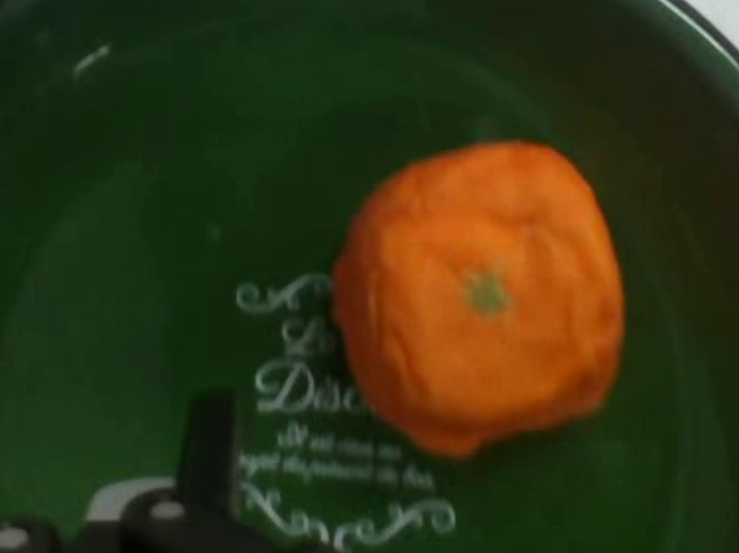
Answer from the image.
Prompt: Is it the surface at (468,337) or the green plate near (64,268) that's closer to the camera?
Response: surface at (468,337)

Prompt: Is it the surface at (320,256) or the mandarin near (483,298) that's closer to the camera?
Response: mandarin near (483,298)

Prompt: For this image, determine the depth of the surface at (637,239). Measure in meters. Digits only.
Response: 0.274

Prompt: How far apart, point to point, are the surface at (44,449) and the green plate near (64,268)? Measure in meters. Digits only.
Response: 0.041

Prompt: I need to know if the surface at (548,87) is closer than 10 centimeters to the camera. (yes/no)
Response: no

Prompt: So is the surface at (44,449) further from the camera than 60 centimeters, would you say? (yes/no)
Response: no

